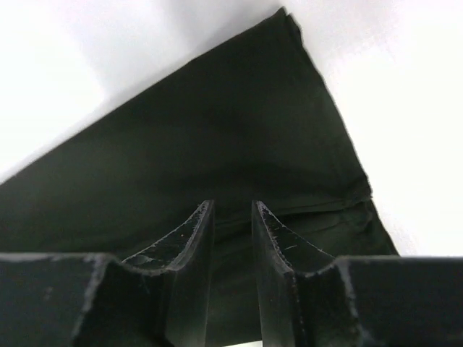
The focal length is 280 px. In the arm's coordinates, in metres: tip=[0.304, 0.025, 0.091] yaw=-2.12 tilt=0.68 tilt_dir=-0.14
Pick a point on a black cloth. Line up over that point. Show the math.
Black cloth: pixel (241, 126)
Going straight down, the gripper lands at: (260, 176)
Offset right in the picture ≈ -0.013 m
Offset up in the picture ≈ 0.037 m
Picture right, in the arm's axes = (cos(yaw), sin(yaw)) = (cos(-2.12), sin(-2.12)) = (-0.522, -0.853)
Picture up, in the arm's axes = (-sin(yaw), cos(yaw)) = (0.853, -0.522)
Move = offset right × picture right + offset up × picture up = -0.013 × (-0.522, -0.853) + 0.037 × (0.853, -0.522) = (0.038, -0.008) m
Goal = tip + move = (0.304, 0.025) + (0.038, -0.008) = (0.342, 0.017) m
Length of the move = √(0.038² + (-0.008)²) = 0.039 m
Lined up already (within 0.02 m)? 0.039 ≥ 0.02, so no
